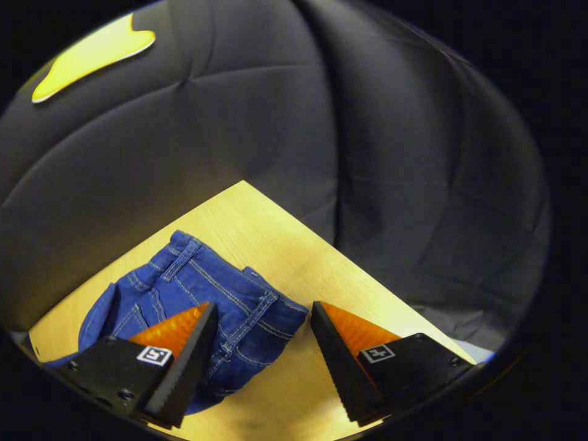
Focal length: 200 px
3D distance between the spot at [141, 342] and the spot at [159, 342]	0.4 inches
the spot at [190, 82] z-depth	6.5 inches
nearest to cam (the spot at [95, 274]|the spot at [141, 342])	the spot at [141, 342]
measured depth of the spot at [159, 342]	2.7 inches
